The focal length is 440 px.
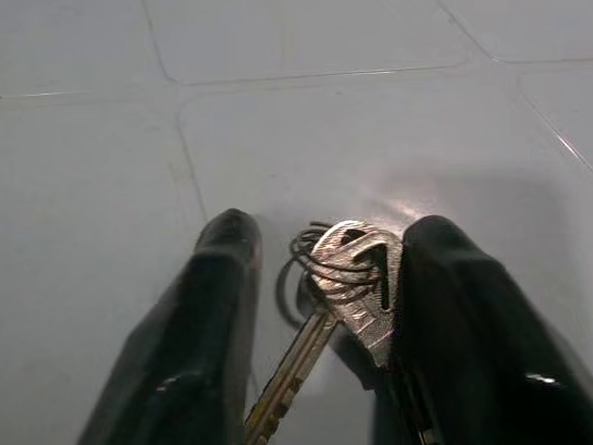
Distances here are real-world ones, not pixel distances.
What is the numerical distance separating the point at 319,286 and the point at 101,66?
0.313ft

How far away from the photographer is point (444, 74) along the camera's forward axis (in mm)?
151

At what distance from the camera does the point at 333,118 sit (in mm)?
132

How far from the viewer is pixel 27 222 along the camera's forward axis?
0.10 m

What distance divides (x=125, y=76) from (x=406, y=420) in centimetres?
12.0

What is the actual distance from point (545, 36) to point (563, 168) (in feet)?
0.22

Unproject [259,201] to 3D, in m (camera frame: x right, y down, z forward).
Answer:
(-0.010, -0.005, 0.113)

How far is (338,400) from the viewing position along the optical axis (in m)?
0.09

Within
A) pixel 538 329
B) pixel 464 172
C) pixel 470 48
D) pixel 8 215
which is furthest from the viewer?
pixel 470 48

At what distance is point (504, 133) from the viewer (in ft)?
0.45

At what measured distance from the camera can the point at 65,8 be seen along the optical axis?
0.468 ft

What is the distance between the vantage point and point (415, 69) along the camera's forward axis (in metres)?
0.15

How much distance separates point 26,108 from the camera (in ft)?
0.39

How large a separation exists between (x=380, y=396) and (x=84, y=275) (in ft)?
0.22

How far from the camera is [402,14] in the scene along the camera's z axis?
0.543 ft

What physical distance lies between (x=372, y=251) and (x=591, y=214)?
72mm

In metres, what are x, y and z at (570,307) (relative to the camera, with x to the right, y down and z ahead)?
(0.068, 0.021, 0.108)

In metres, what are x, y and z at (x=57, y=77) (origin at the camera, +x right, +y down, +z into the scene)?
(-0.071, -0.043, 0.127)

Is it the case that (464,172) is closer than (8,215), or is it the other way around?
(8,215)

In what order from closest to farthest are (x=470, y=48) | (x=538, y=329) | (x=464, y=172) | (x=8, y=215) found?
(x=538, y=329) → (x=8, y=215) → (x=464, y=172) → (x=470, y=48)

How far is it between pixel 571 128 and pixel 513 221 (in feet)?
0.16

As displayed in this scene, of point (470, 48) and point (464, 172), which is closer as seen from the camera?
point (464, 172)

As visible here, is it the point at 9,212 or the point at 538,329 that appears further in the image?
the point at 9,212
